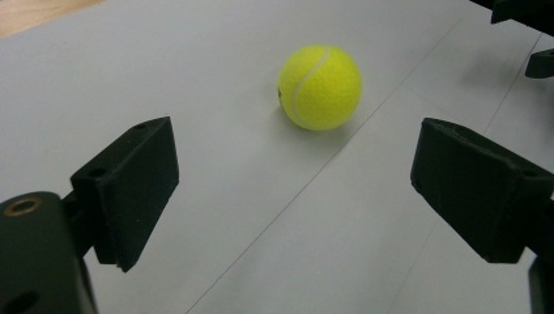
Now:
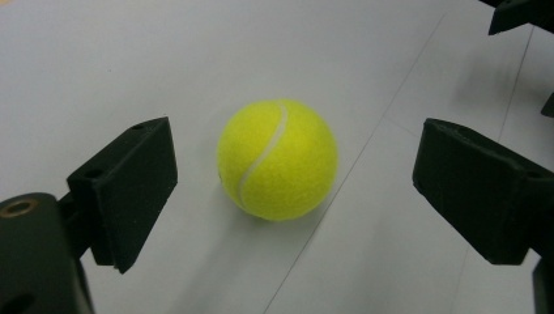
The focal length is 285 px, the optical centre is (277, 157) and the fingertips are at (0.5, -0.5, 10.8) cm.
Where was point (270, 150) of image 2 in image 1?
[317, 68]
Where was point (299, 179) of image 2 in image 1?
[335, 88]
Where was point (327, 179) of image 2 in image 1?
[353, 95]
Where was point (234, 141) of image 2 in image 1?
[293, 64]
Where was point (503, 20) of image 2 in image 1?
[502, 11]
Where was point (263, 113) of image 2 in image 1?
[314, 47]
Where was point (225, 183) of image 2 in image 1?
[284, 94]
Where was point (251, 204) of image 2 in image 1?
[301, 106]
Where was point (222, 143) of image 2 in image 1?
[284, 67]
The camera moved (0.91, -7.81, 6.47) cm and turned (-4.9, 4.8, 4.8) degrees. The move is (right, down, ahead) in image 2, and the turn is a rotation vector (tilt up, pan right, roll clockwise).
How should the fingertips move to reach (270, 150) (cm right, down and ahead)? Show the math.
In image 1: (317, 68)
Lens distortion: small
With the camera's turn undone = (317, 68) rotated by (4.9, -4.8, -4.8) degrees = (285, 39)
Parallax in y = 39 - 150 = -111 px
Pixels from centre = 39 - 157 = -118 px
Depth = (focal length * move down - pixels from centre * move ahead) / parallax = (285 * (-7.81) - (-118) * 6.47) / (-111) = (-2225.85 - (-763.46)) / (-111) = -1462.39 / (-111) = 13.2 cm
Right of the camera = (x - centre x) * depth / focal length = (270 - 277) * 13.2 / 285 = -0.3 cm
Down from the camera = (y - centre y) * depth / focal length = (150 - 157) * 13.2 / 285 = -0.3 cm
Offset = (right, down, depth) - fingertips = (-0.3, -0.3, 13.2) - (0.5, -0.5, 10.8) = (-0.8, 0.2, 2.4) cm
Between the fingers? no
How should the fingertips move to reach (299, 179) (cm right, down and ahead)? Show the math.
In image 1: (335, 88)
Lens distortion: small
With the camera's turn undone = (335, 88) rotated by (4.9, -4.8, -4.8) degrees = (305, 59)
Parallax in y = 59 - 179 = -120 px
Pixels from centre = 59 - 157 = -98 px
Depth = (focal length * move down - pixels from centre * move ahead) / parallax = (285 * (-7.81) - (-98) * 6.47) / (-120) = (-2225.85 - (-634.06)) / (-120) = -1591.79 / (-120) = 13.3 cm
Right of the camera = (x - centre x) * depth / focal length = (299 - 277) * 13.3 / 285 = 1.0 cm
Down from the camera = (y - centre y) * depth / focal length = (179 - 157) * 13.3 / 285 = 1.0 cm
Offset = (right, down, depth) - fingertips = (1.0, 1.0, 13.3) - (0.5, -0.5, 10.8) = (0.5, 1.5, 2.5) cm
Between the fingers? no
